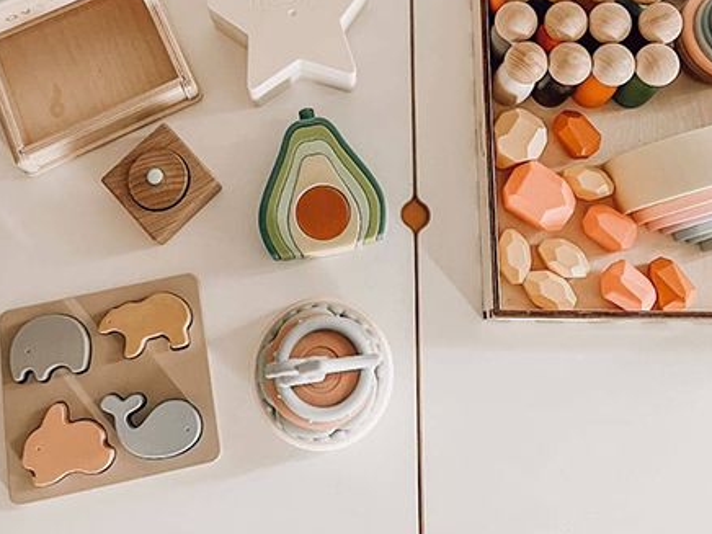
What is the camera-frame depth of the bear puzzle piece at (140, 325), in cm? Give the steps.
Edges: (99, 332), (193, 314)
Real size across the view ≈ 8.8 cm
Size in the image = √((193 − 99)² + (332 − 314)²) = 96 px
Focal length ≈ 810 px
Depth = focal length × real size / size in the image = 810 × 8.8 / 96 = 74.3 cm
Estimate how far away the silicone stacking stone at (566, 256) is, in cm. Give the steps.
Edges: (539, 243), (588, 273)
Real size across the view ≈ 5.4 cm
Size in the image = √((588 − 539)² + (273 − 243)²) = 57 px
Depth = focal length × real size / size in the image = 810 × 5.4 / 57 = 76.7 cm
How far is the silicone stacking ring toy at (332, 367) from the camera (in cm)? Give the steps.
Edges: (324, 301), (324, 451)
Real size across the view ≈ 13.5 cm
Size in the image = 451 − 301 = 150 px
Depth = focal length × real size / size in the image = 810 × 13.5 / 150 = 72.9 cm
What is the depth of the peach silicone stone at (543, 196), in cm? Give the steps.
Edges: (507, 177), (572, 216)
Real size across the view ≈ 7.2 cm
Size in the image = √((572 − 507)² + (216 − 177)²) = 76 px
Depth = focal length × real size / size in the image = 810 × 7.2 / 76 = 76.7 cm
